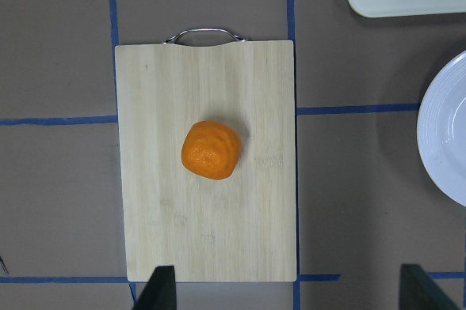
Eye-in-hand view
After going 10 centimeters forward, am I still short of the orange near (211, 145)?
(1) No
(2) Yes
=> (2) Yes
How far do the fingertips need to slide left or right to match up with the plate near (462, 119)?
(1) right by 26.0 centimeters
(2) left by 26.0 centimeters
=> (1) right by 26.0 centimeters
The orange near (211, 145), left or right of the fingertips, and how much?
(1) right by 6.7 centimeters
(2) left by 6.7 centimeters
=> (2) left by 6.7 centimeters
The plate near (462, 119): how far in front of the fingers, along the direction the hand points?
(1) 66.3 centimeters
(2) 33.8 centimeters
(3) 17.2 centimeters
=> (2) 33.8 centimeters
Relative to the claw's center line in the wrist camera, how far up or down is the orange near (211, 145)?
(1) down by 2.3 centimeters
(2) up by 2.3 centimeters
=> (2) up by 2.3 centimeters
